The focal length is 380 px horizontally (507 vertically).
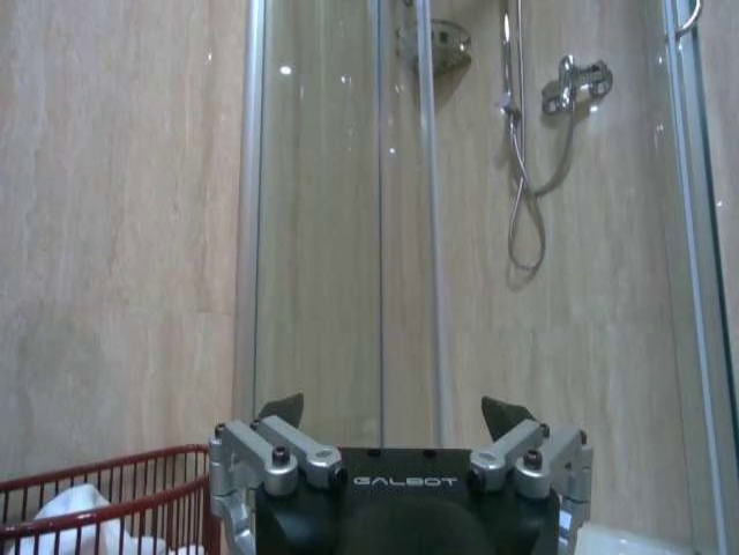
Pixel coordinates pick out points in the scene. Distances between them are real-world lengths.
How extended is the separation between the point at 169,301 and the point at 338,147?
38.7 centimetres

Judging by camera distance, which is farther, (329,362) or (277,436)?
(329,362)

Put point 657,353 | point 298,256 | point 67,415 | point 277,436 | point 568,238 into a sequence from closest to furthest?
point 277,436, point 67,415, point 298,256, point 657,353, point 568,238

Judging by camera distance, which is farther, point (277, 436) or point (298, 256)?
point (298, 256)

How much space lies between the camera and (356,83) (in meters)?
0.71

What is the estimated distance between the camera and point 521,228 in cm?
131.0

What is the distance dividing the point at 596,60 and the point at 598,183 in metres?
0.30

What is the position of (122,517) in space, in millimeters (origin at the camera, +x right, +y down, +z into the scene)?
(-286, 200, 423)

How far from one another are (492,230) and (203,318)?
3.255ft

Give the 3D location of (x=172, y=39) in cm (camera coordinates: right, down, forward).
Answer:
(-41.1, -36.4, 75.8)

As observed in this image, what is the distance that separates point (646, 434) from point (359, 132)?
3.274ft

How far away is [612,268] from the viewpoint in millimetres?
1147

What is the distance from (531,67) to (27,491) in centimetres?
153.7

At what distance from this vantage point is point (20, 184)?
55.8 cm

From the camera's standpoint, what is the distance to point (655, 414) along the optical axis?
3.409ft

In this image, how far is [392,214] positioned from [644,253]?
897 mm

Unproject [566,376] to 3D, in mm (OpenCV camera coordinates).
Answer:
(587, 221, 1167)

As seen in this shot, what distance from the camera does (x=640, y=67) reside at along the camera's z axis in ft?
3.82

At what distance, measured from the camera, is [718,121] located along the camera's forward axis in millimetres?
1046

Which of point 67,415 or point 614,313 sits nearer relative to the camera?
point 67,415

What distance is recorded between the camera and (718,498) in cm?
65.3

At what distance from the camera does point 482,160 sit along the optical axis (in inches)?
56.01

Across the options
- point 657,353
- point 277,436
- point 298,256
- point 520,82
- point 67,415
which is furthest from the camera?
point 520,82
